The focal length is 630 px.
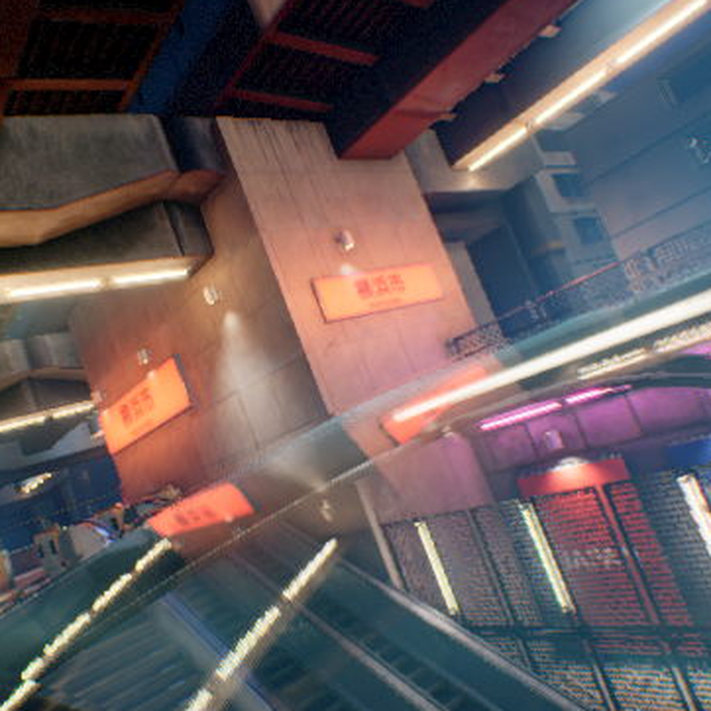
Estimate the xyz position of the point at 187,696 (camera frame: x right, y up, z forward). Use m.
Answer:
(-3.03, -6.16, 10.56)

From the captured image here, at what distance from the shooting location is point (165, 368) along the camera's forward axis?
18287 mm

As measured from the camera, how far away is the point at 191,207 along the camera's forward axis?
15864mm

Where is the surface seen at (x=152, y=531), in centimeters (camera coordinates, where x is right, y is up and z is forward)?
(-98, -85, 283)

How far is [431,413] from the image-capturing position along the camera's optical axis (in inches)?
166

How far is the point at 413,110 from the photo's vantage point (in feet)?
54.1

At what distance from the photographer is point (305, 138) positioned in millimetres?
16845

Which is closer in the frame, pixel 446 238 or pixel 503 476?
pixel 503 476

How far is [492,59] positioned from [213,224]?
747 centimetres

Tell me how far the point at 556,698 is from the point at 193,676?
633cm

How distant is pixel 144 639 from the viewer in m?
11.6

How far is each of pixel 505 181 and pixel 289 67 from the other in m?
10.6

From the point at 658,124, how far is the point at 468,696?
29057mm

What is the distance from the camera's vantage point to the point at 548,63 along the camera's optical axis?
19.0 m

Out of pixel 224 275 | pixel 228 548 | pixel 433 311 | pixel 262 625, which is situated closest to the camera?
pixel 228 548

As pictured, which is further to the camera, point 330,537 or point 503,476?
point 503,476

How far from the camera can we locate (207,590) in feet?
46.4

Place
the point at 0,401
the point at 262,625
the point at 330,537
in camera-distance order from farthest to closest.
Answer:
the point at 0,401
the point at 330,537
the point at 262,625

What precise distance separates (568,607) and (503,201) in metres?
17.8

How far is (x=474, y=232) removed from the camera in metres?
24.9

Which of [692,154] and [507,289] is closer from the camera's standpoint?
[507,289]

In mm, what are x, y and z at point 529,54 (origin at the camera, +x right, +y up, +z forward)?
(4581, 8292, 19311)

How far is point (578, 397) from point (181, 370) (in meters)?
10.3
